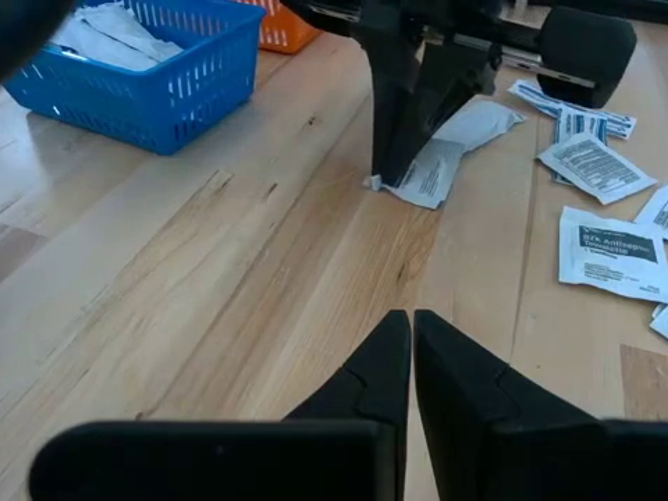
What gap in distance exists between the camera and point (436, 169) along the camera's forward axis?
0.271 meters

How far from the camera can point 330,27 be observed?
0.261m

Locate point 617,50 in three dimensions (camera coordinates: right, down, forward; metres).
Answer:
(0.126, -0.089, 0.190)

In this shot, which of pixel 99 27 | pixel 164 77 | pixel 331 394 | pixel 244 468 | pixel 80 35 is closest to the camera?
pixel 244 468

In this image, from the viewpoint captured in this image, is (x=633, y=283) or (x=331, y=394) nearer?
(x=331, y=394)

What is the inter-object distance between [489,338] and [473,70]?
5.45 inches

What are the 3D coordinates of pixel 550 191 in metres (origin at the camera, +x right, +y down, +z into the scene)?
(0.128, -0.035, 0.256)

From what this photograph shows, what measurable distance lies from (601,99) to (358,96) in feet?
0.585

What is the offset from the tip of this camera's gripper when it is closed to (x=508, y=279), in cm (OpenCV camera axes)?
(6.5, -0.6, 10.2)

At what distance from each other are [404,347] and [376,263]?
0.137 meters

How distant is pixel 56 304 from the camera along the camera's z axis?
0.205m

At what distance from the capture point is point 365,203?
0.251 metres

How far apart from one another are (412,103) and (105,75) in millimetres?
164

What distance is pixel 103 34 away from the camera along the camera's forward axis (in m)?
0.299

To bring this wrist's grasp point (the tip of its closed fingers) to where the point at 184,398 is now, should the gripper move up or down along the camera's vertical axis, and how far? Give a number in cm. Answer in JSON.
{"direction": "down", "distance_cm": 3.5}

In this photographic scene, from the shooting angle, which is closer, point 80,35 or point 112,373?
point 112,373

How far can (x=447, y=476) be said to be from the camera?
77 millimetres

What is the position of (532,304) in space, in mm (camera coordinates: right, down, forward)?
(91, 25, 199)

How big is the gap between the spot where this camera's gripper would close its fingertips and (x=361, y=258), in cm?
11.4

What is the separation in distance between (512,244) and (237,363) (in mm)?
146

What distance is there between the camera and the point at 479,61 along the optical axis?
0.739 ft

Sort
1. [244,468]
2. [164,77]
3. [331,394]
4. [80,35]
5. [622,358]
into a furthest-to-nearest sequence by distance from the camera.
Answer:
1. [80,35]
2. [164,77]
3. [622,358]
4. [331,394]
5. [244,468]

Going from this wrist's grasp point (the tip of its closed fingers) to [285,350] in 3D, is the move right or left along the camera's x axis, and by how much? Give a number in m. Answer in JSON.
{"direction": "left", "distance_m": 0.039}

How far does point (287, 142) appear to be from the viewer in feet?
0.968

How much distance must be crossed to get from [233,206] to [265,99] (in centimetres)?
12.2

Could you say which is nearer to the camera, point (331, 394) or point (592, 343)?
point (331, 394)

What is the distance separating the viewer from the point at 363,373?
72 millimetres
